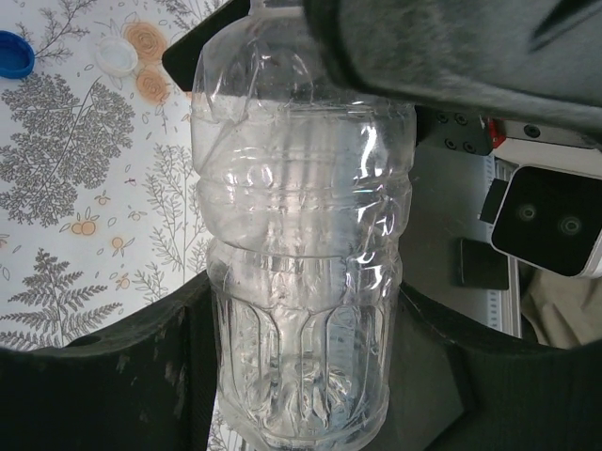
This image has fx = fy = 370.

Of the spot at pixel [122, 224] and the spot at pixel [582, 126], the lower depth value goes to the spot at pixel [582, 126].
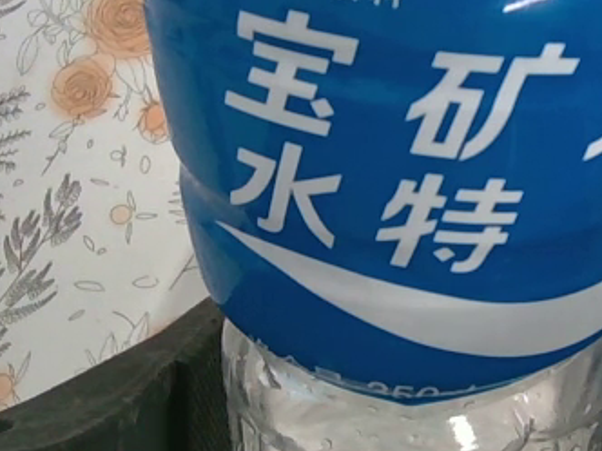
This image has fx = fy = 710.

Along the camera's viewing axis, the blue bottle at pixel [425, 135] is 58 millimeters out.
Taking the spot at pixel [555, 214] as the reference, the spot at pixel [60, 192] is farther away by 280 millimeters.
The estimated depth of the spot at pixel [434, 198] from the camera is 61 millimeters.
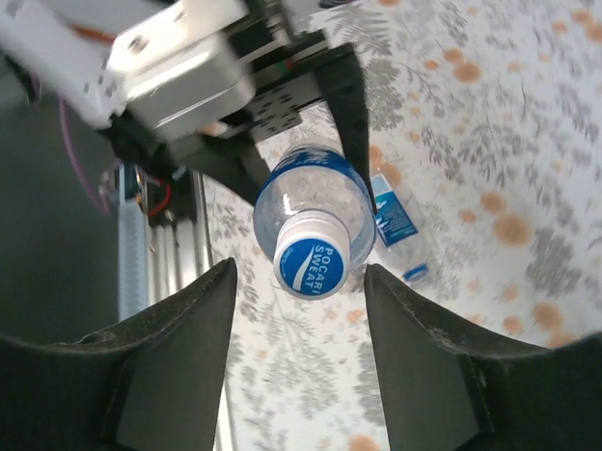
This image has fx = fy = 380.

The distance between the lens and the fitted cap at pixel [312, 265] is 145 millimeters.
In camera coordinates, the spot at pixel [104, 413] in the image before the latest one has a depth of 85 millimeters.
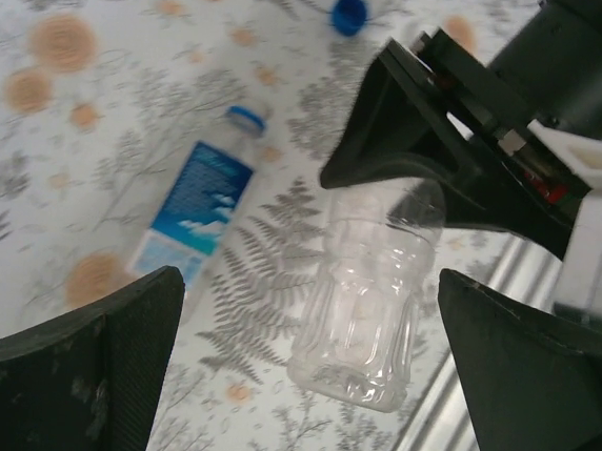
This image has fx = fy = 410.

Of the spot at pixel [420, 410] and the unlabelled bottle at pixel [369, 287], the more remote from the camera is the spot at pixel [420, 410].
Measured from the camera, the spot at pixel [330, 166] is 233 millimeters away.
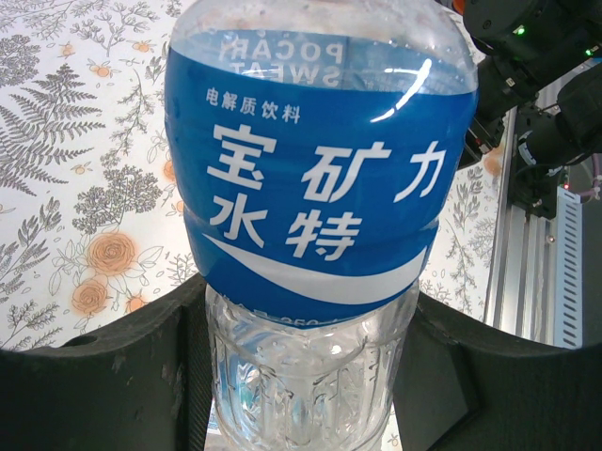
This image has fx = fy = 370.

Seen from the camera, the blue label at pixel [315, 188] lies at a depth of 58 millimeters.
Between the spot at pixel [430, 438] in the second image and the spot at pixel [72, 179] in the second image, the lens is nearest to the spot at pixel [430, 438] in the second image.
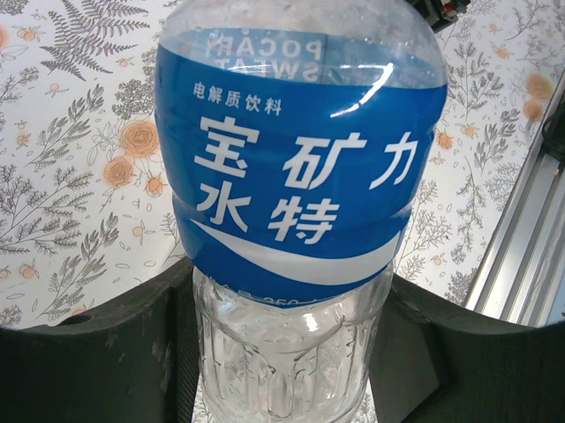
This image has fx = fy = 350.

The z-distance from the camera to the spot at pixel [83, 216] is 330 millimeters.
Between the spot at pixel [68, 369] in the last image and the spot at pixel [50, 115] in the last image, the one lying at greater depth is the spot at pixel [50, 115] in the last image.
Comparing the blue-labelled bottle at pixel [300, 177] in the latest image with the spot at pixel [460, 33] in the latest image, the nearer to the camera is the blue-labelled bottle at pixel [300, 177] in the latest image.
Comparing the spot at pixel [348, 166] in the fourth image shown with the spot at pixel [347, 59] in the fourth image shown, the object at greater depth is the spot at pixel [347, 59] in the fourth image shown.
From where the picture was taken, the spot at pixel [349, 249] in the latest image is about 73 millimeters away.
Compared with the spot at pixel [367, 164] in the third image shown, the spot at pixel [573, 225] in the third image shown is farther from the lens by 220 millimeters.
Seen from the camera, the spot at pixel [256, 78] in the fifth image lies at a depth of 54 millimeters.
